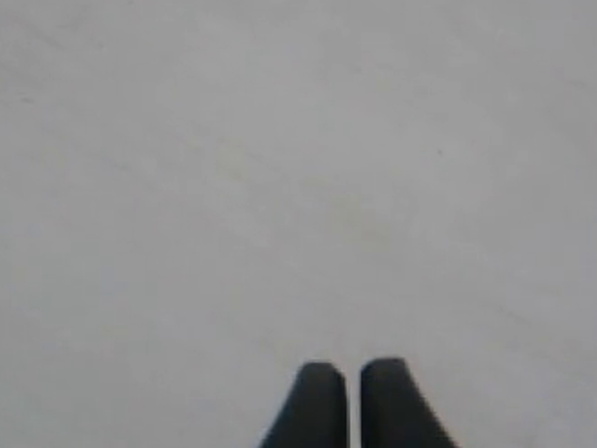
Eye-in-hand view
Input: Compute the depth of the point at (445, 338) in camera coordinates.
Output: 24.1 cm
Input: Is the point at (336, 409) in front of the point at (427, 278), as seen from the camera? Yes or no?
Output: yes
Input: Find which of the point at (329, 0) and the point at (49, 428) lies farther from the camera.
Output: the point at (329, 0)
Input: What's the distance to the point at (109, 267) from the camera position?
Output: 24.1 cm
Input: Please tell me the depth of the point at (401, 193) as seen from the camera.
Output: 25.1 cm
